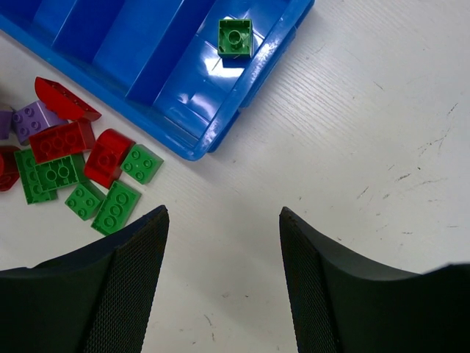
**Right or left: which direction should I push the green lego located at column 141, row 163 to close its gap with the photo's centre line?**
right

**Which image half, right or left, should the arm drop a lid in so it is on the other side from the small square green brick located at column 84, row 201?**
right

